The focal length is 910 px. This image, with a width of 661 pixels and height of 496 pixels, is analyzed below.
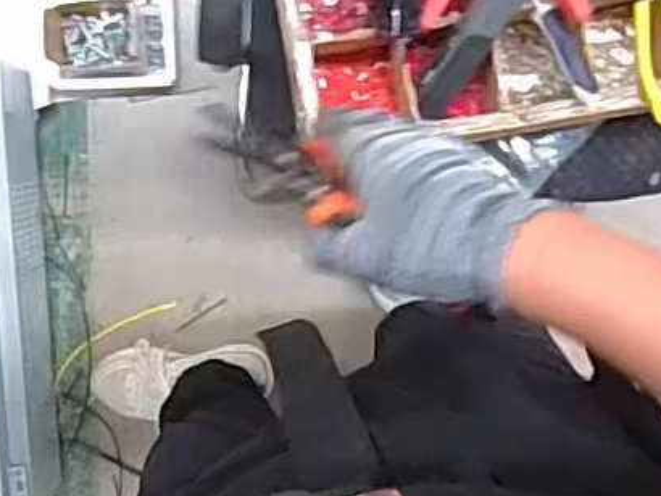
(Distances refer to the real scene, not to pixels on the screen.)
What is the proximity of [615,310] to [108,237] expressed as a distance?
99.4 centimetres

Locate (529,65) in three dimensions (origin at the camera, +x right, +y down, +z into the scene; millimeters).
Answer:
(176, -163, 828)

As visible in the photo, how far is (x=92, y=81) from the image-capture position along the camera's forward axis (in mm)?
1202

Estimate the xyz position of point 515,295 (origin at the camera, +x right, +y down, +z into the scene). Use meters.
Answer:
(0.076, 0.020, 0.391)

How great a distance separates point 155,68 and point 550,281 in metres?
0.915

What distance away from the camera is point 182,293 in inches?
50.44

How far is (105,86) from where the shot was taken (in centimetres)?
121.4

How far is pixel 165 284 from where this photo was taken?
128.3 centimetres

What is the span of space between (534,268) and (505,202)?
36 millimetres

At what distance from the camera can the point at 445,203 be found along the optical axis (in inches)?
16.47

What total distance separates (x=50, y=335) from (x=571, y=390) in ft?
3.134

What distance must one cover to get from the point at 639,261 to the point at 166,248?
37.70 inches

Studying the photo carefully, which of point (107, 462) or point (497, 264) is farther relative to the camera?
point (107, 462)

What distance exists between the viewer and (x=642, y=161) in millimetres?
897

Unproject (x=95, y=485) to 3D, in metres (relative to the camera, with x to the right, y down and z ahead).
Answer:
(-0.336, 0.341, 1.291)

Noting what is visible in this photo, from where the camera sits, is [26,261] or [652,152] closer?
[652,152]

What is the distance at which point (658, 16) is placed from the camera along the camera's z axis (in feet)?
2.529

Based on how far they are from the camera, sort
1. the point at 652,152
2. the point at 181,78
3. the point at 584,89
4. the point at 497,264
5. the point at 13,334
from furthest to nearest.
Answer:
the point at 181,78 → the point at 13,334 → the point at 652,152 → the point at 584,89 → the point at 497,264

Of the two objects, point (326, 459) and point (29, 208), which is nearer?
point (326, 459)

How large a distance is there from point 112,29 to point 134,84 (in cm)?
8.6

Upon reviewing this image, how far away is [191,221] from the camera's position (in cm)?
127.2

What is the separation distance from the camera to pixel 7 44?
1190 millimetres

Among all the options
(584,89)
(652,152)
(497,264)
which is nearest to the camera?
(497,264)
